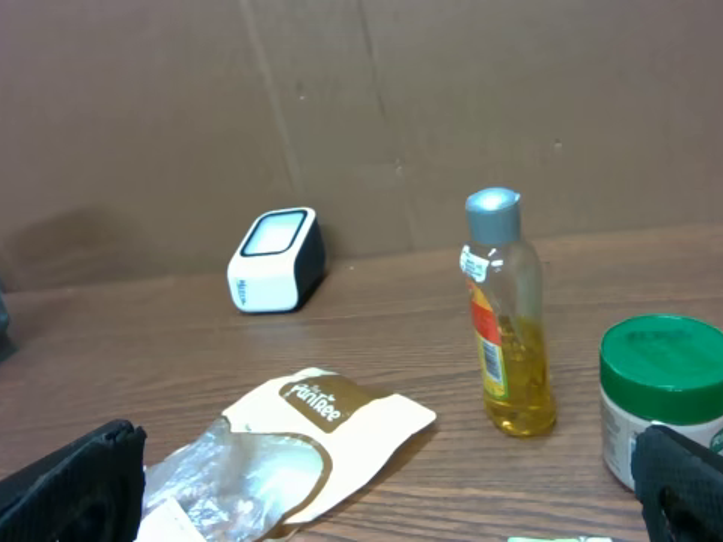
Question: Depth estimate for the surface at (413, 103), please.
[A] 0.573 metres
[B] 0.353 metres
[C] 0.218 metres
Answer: A

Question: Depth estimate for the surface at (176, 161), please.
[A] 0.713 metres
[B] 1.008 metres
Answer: A

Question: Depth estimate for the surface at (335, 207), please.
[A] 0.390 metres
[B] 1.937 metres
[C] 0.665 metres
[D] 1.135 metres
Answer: C

